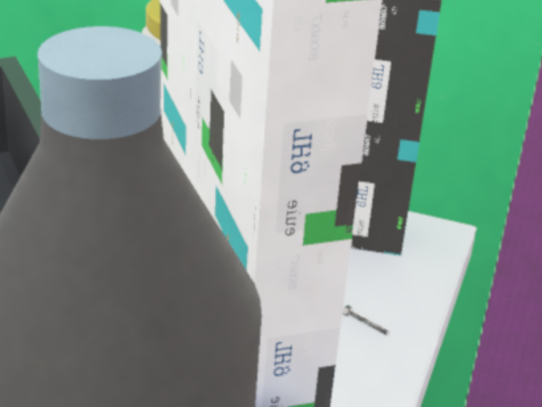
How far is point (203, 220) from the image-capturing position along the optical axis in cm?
28.4

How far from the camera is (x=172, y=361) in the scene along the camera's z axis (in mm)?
270

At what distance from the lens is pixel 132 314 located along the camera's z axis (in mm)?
265

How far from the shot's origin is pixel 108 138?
0.26m

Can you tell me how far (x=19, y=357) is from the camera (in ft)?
0.88

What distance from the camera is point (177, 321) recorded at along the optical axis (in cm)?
27.1

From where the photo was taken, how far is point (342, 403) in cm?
61.1

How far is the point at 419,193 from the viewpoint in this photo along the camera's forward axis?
1.02 m

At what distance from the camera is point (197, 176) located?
0.59 m
